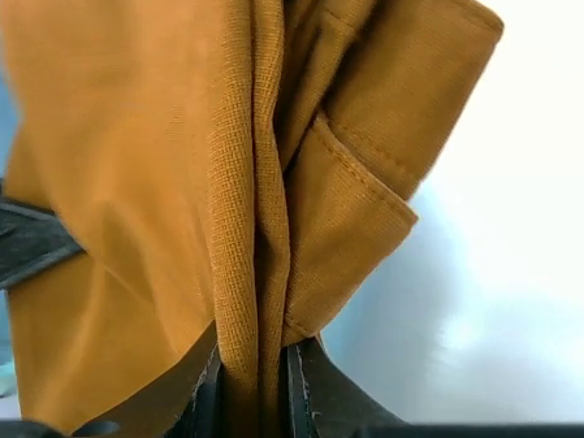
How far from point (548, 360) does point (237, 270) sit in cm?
32.8

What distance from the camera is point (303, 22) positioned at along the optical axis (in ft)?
0.369

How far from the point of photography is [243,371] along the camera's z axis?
4.00 inches

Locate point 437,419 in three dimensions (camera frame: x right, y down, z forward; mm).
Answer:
(113, 155, 389)

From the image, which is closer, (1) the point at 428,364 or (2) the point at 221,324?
(2) the point at 221,324

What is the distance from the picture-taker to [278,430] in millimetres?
106

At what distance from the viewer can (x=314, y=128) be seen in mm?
115

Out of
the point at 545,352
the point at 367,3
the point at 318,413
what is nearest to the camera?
the point at 318,413

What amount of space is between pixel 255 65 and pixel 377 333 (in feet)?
1.256

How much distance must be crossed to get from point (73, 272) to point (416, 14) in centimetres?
17.3

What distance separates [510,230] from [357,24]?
33.8 centimetres

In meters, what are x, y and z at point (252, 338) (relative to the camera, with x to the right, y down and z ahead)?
(-0.008, 0.024, 0.102)

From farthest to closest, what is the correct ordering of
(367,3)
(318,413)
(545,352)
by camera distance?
(545,352)
(367,3)
(318,413)

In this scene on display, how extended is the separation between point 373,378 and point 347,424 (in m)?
0.388

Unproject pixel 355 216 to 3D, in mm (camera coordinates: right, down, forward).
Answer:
(14, 0, 112)

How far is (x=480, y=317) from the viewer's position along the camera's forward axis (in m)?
0.397

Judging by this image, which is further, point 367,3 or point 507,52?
point 507,52

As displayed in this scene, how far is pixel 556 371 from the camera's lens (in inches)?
13.67

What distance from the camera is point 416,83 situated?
0.376 ft

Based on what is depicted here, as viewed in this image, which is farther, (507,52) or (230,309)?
(507,52)

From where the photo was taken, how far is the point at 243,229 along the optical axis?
10.0 cm

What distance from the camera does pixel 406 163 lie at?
0.383 ft

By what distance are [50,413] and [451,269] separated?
1.068 feet
